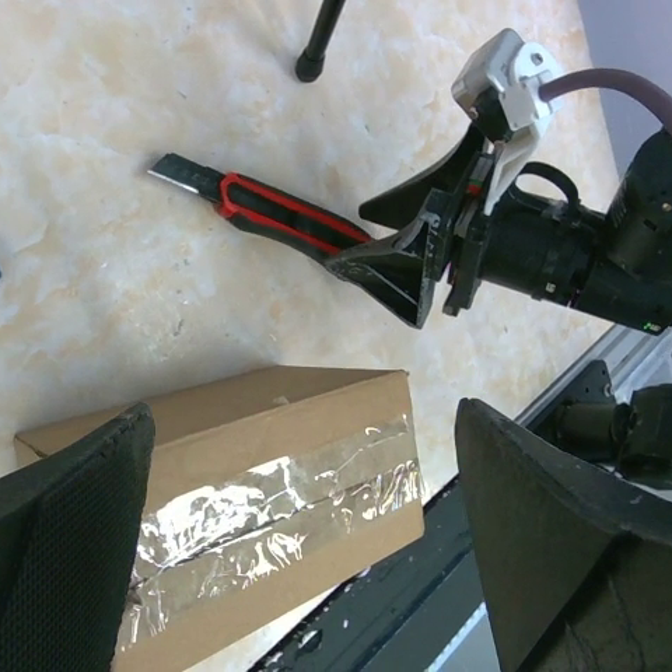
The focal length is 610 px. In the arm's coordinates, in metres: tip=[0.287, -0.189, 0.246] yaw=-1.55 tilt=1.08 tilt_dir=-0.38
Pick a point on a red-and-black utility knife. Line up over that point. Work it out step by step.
Red-and-black utility knife: pixel (262, 210)
Spot straight below the gripper: (63, 396)
Error right in the picture ≈ 0.114 m
Error up in the picture ≈ 0.120 m
Picture right, in the arm's axes = (cos(yaw), sin(yaw)) = (cos(-1.55), sin(-1.55)) = (0.021, -1.000)
Picture up, in the arm's axes = (-sin(yaw), cos(yaw)) = (1.000, 0.021)
Move = error right · picture right + error up · picture up = 0.114 · (0.021, -1.000) + 0.120 · (1.000, 0.021) = (0.122, -0.111) m
Goal = tip + move = (0.287, -0.189) + (0.122, -0.111) = (0.409, -0.300) m
Length of the move = √(0.122² + (-0.111)²) = 0.165 m
Lined up already (within 0.02 m)? 0.165 ≥ 0.02, so no
